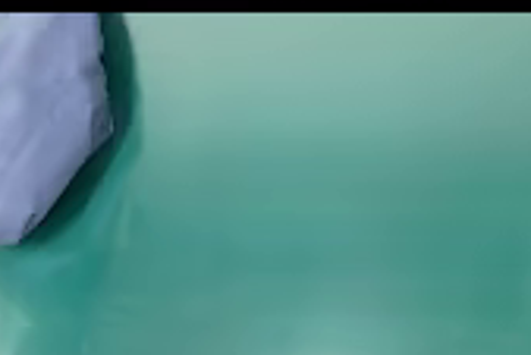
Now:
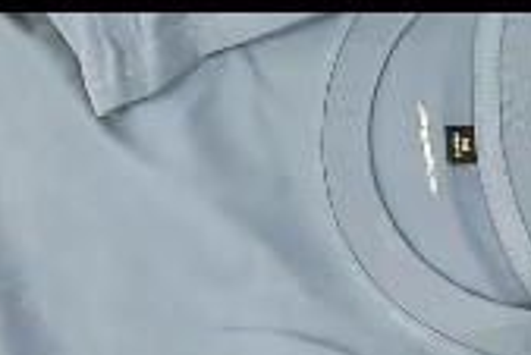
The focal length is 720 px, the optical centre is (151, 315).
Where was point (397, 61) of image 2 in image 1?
out of view
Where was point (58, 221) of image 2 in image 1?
out of view
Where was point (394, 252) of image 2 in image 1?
out of view
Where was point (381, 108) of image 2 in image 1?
out of view
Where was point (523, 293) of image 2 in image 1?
out of view
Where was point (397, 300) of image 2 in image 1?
out of view
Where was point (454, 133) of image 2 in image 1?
out of view
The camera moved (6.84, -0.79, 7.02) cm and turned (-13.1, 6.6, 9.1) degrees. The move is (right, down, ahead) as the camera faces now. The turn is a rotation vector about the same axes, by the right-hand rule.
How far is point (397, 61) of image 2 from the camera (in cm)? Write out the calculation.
In image 1: out of view, so can't triangulate
Estimated depth ≈ 32.2 cm
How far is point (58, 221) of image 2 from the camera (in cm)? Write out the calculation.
In image 1: out of view, so can't triangulate
Estimated depth ≈ 40.4 cm
